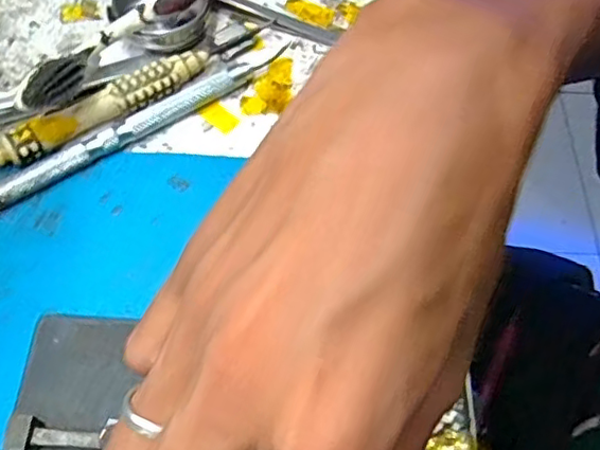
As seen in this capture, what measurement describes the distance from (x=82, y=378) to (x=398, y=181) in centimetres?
12.8

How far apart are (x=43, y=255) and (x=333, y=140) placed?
0.134 m

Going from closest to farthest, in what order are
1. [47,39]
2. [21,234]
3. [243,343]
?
[243,343], [21,234], [47,39]

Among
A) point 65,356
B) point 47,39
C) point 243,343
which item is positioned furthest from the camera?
point 47,39

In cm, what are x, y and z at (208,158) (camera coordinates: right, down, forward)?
(-3.6, -2.6, 24.5)

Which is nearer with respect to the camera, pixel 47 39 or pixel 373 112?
pixel 373 112

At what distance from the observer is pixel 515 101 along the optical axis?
0.138 m

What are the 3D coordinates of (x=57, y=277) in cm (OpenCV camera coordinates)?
(-8.5, 1.9, 21.7)

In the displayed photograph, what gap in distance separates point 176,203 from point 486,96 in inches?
5.23

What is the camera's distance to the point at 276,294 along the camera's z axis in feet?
0.421

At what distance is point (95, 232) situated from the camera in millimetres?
228

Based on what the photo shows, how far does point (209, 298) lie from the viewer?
0.141 m

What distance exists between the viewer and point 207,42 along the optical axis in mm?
269

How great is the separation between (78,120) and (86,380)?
101 millimetres

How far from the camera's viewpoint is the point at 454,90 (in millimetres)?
134

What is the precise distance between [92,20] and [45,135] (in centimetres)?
7.4

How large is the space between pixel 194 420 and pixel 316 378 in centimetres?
3.0

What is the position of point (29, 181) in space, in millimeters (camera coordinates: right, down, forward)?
(-100, -16, 227)

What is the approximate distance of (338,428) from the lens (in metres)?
0.119

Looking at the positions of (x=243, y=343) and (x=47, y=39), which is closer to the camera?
(x=243, y=343)

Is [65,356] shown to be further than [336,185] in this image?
Yes

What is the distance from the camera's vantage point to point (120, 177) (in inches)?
9.40

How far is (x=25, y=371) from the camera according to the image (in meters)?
0.199
